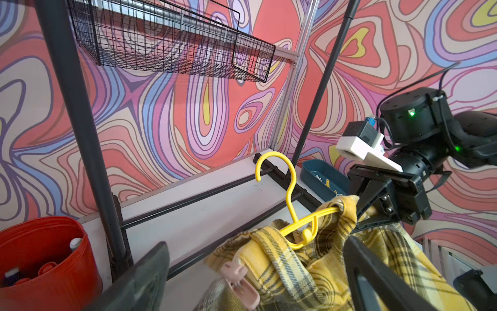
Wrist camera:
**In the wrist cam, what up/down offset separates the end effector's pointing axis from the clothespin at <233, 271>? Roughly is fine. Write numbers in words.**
down seventy millimetres

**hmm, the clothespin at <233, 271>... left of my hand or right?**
left

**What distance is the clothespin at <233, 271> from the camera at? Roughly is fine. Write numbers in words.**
one hundred fifty-five millimetres

